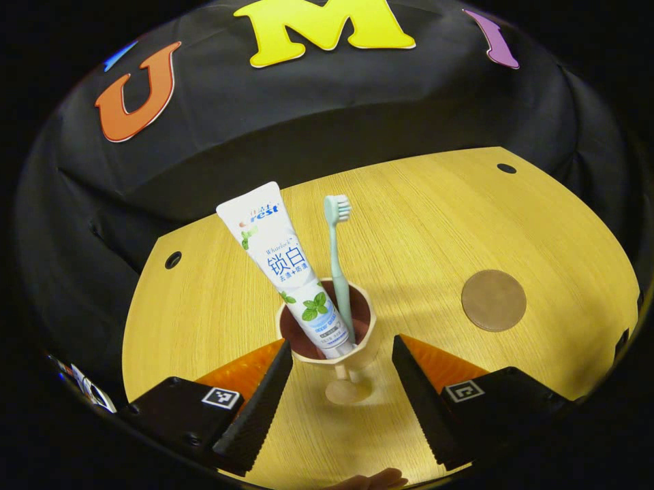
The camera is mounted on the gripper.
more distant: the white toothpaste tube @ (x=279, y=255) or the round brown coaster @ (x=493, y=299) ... the round brown coaster
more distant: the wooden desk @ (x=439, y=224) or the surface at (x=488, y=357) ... the wooden desk @ (x=439, y=224)
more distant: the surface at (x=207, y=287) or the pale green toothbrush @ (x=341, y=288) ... the surface at (x=207, y=287)
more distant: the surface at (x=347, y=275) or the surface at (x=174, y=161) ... the surface at (x=174, y=161)
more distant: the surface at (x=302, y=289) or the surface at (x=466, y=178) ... the surface at (x=466, y=178)
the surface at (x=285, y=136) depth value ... 37 centimeters
